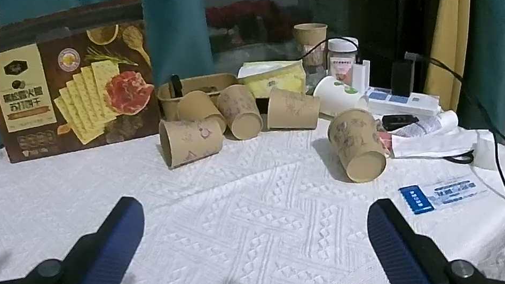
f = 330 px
Camera stays still; the cup moves. Right or left to be horizontally centred?

left

If the gripper fingers can only open to 78 millimetres, is the cup too wide to fit between them?

no

